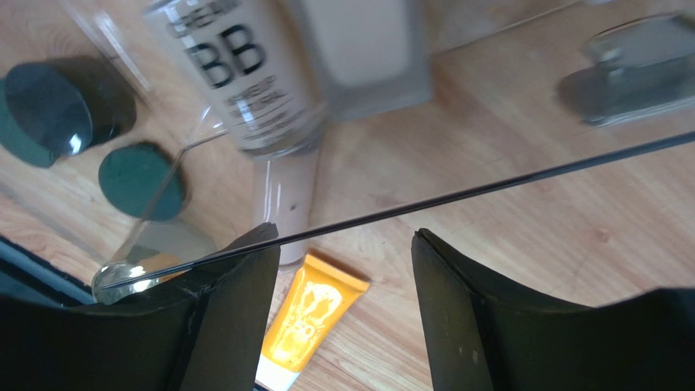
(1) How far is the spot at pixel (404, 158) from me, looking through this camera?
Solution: Around 18.3 centimetres.
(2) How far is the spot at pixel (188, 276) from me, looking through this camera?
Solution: Around 9.3 centimetres.
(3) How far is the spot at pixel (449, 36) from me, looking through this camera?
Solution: Around 15.5 centimetres.
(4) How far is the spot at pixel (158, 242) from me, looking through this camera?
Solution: Around 20.6 centimetres.
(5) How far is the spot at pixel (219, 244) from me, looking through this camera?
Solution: Around 22.9 centimetres.
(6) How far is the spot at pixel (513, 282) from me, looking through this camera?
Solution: Around 8.8 centimetres.
